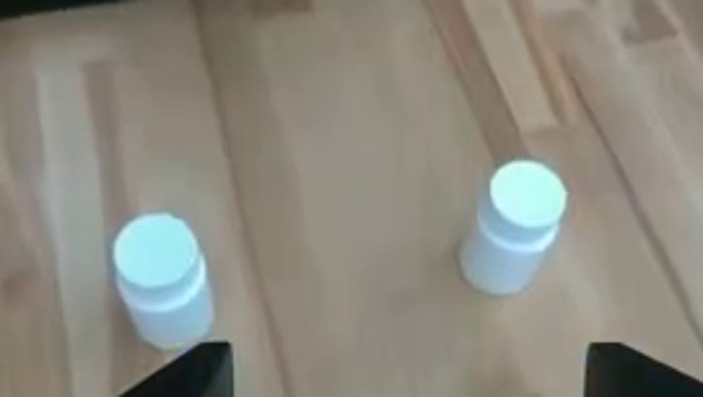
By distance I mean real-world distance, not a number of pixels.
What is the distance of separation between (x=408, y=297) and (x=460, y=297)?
27 millimetres

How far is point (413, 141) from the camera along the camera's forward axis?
1.578ft

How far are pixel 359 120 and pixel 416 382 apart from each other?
159 millimetres

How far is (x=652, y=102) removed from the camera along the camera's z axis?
504mm

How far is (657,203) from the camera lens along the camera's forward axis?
0.468m

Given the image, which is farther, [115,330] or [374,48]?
[374,48]

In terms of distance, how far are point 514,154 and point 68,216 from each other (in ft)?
0.806

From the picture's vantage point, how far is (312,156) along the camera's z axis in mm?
472

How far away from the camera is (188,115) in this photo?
482 millimetres

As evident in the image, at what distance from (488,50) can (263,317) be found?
0.220 meters

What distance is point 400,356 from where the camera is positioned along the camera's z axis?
1.347 feet

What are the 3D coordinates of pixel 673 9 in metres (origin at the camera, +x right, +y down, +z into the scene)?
(0.205, -0.120, 0.546)

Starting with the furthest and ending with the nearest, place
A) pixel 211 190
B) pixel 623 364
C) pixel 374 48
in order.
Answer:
pixel 374 48 → pixel 211 190 → pixel 623 364

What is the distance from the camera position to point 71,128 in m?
0.474

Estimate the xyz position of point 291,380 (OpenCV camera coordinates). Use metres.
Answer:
(-0.028, 0.087, 0.401)

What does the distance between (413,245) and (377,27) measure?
0.497 feet

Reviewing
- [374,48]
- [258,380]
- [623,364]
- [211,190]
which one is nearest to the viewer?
[623,364]

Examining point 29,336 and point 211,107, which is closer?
point 29,336

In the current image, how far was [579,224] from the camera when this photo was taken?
458 mm

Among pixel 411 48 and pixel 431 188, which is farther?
pixel 411 48

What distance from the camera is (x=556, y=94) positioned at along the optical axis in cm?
50.4

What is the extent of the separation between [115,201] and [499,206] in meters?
0.204

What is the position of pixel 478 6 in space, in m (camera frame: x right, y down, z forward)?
(0.079, -0.119, 0.537)
